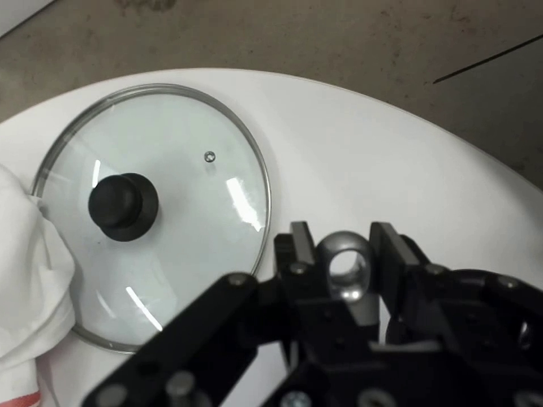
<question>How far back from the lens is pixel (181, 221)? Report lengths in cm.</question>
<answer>Around 38 centimeters.</answer>
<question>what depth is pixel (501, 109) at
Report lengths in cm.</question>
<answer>Looks like 107 centimeters.</answer>
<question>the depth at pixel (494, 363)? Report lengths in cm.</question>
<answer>I'd say 9 centimeters.</answer>
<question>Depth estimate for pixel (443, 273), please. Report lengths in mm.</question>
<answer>128 millimeters, roughly.</answer>
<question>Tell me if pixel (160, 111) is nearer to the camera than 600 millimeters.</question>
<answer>yep</answer>
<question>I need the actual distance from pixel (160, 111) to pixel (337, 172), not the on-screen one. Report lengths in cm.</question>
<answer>Estimated: 19 centimeters.</answer>
